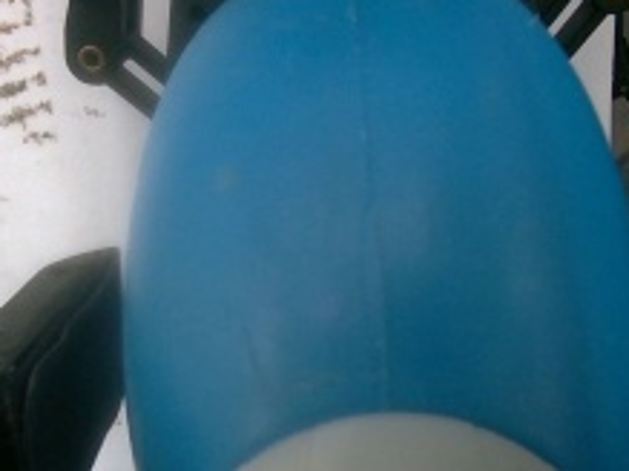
> Next: the point at x=12, y=225 or the bottle at x=363, y=211, which is closer to the camera? Reply in plain English.
Should be the bottle at x=363, y=211.
> Next: the point at x=136, y=133 or the point at x=440, y=159, which is closer to the camera? Reply in plain English.
Should be the point at x=440, y=159.
> I want to know how far the point at x=242, y=119 is from the camera. (in centimetres) Reply in plain English.
That's 7 centimeters.
